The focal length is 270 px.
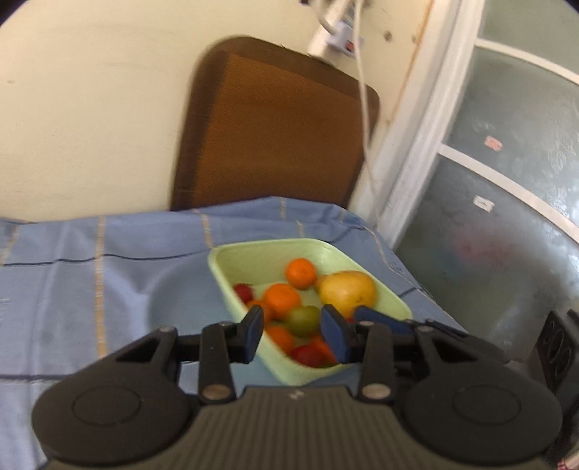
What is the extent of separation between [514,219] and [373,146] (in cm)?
33.9

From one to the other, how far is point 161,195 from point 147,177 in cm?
3.9

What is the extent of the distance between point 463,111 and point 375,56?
0.685 feet

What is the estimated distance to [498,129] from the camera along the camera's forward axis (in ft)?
1.20

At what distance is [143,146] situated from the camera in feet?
1.04

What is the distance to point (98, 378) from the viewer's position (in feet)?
0.17

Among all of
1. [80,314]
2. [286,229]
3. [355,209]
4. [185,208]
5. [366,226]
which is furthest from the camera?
[355,209]

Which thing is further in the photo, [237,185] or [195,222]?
[237,185]

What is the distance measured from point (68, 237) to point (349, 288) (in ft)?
1.20

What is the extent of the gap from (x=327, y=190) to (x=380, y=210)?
160 mm

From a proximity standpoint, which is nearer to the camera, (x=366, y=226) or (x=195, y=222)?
(x=195, y=222)

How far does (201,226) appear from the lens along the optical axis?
1.200 ft

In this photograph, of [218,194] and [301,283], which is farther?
[218,194]

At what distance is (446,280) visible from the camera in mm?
497

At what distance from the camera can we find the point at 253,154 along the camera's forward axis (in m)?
0.40

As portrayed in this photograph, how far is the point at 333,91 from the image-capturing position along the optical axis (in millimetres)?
397

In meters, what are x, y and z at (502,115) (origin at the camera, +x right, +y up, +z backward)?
(0.392, 0.252, -0.351)

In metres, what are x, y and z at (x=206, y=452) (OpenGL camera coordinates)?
(-0.017, -0.038, -0.037)

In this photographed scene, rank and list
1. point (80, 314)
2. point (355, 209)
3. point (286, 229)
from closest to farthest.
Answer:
point (80, 314), point (286, 229), point (355, 209)

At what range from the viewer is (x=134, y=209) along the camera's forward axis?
1.178ft

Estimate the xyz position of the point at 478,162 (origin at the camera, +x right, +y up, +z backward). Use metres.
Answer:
(0.347, 0.163, -0.408)

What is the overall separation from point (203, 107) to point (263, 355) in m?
0.31

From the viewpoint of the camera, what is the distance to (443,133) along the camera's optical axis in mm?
455
